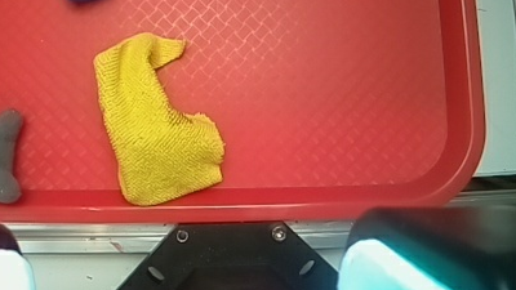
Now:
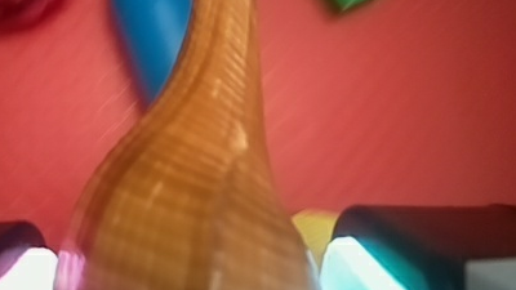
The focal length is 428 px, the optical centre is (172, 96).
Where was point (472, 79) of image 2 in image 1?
out of view
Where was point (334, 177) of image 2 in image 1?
[180, 20]
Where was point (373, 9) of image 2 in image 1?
out of view
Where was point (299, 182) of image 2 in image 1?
[157, 22]
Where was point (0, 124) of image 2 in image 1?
out of view
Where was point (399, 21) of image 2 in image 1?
out of view
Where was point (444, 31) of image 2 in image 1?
out of view
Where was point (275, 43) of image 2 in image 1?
out of view
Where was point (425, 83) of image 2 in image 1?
out of view
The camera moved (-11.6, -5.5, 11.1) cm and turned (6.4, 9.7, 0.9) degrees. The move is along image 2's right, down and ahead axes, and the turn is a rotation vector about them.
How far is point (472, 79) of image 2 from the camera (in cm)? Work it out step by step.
Same point in image 1: out of view, so can't triangulate
Depth by eye ≈ 20.2 cm
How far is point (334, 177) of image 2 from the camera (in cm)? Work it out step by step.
Same point in image 1: (180, 20)
Lens distortion: small
Corrected for the turn = (180, 20) rotated by (-6.4, -9.7, -0.9) degrees = (107, 69)
Shift in x = 107 − 334 = -227 px
Pixels from centre = 107 − 172 = -65 px
Depth = (focal length × move right − pixels from centre × move ahead) ÷ shift = (428 × (-11.6) − (-65) × 11.1) ÷ (-227) = (-4964.8 − (-721.5)) ÷ (-227) = -4243.3 ÷ (-227) = 18.7 cm
